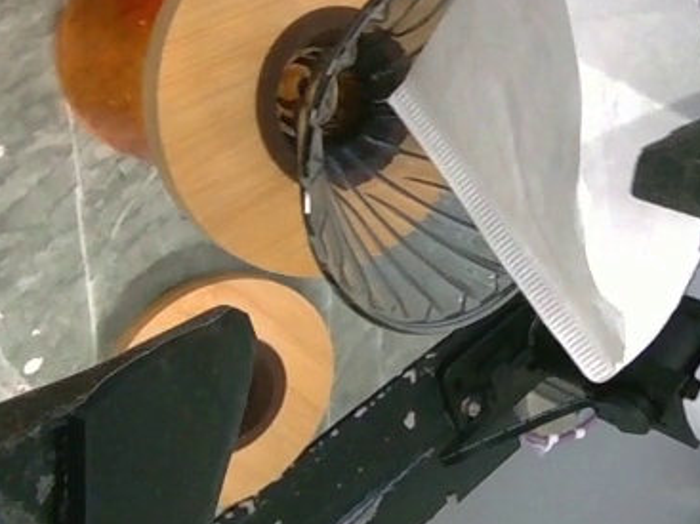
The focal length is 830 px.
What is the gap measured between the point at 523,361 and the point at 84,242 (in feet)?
0.99

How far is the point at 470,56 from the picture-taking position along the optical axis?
189mm

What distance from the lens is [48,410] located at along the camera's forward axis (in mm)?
102

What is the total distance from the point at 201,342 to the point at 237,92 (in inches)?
5.40

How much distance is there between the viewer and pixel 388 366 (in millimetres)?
515

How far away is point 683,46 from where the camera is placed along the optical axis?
0.17 m

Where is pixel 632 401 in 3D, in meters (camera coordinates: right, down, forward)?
(0.167, 0.083, 0.470)

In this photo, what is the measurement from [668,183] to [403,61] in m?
0.13

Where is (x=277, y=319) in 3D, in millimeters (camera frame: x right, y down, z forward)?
(-34, 28, 427)

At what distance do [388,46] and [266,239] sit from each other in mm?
76

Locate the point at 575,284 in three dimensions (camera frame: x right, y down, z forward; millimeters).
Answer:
(53, 6, 190)

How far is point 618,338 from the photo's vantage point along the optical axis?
7.66 inches

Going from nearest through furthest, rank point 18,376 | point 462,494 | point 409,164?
point 409,164, point 18,376, point 462,494

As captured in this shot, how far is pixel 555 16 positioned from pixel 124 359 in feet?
0.35

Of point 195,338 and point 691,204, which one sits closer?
point 195,338

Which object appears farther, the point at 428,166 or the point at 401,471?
the point at 401,471

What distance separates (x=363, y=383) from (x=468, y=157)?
0.32 m

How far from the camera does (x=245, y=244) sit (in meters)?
0.27

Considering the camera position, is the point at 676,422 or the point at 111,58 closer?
the point at 111,58

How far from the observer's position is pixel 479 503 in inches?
23.59

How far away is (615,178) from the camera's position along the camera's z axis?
0.18 m

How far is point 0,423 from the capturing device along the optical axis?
0.328 ft

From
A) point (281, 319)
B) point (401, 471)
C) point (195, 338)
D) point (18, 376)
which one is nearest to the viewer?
point (195, 338)
